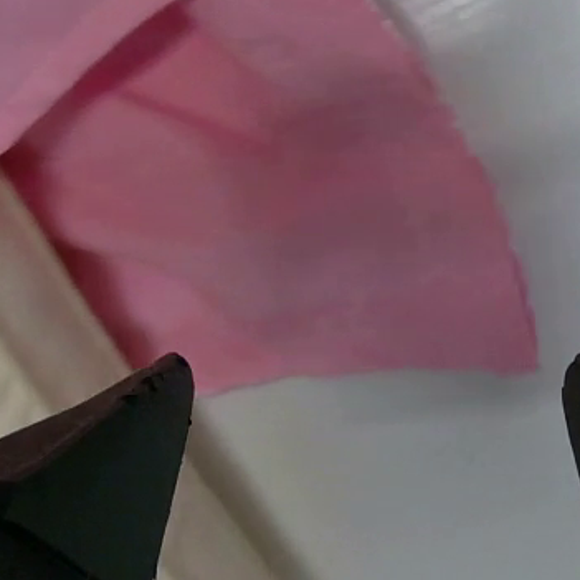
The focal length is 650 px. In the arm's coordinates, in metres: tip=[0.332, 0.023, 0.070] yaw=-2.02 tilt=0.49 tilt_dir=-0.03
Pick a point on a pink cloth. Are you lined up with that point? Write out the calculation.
Pink cloth: at (253, 184)
Spot straight below the gripper: (423, 254)
Gap right in the picture ≈ -0.054 m
Gap up in the picture ≈ 0.023 m
Picture right, in the arm's axes = (cos(yaw), sin(yaw)) = (cos(-2.02), sin(-2.02)) = (-0.434, -0.901)
Picture up, in the arm's axes = (-sin(yaw), cos(yaw)) = (0.901, -0.434)
Move = gap right × picture right + gap up × picture up = -0.054 × (-0.434, -0.901) + 0.023 × (0.901, -0.434) = (0.044, 0.039) m
New position = tip + move = (0.332, 0.023) + (0.044, 0.039) = (0.376, 0.062) m
Distance to move = √(0.044² + 0.039²) = 0.059 m
Lined up (within 0.02 m)? 0.059 ≥ 0.02, so no
